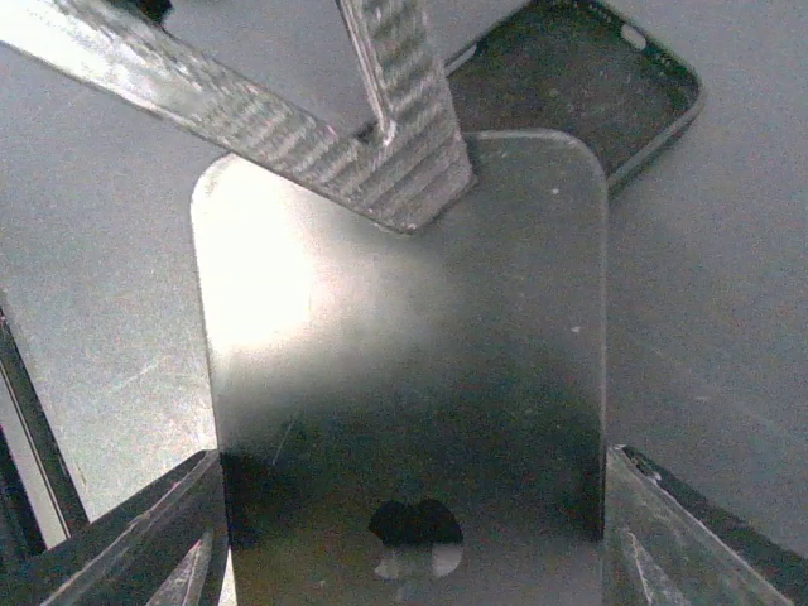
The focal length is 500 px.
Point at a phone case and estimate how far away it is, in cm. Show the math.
Pixel: (594, 76)
Opposite edges: (472, 42), (687, 127)
Span in the image = sqrt((687 - 472)^2 + (127 - 42)^2) = 231 px
True span ≈ 8.4 cm
Depth = focal length * true span / span in the image = 500 * 8.4 / 231 = 18.2 cm
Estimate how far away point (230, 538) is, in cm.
9.4
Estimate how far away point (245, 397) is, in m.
0.093
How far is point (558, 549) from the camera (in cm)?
9.1
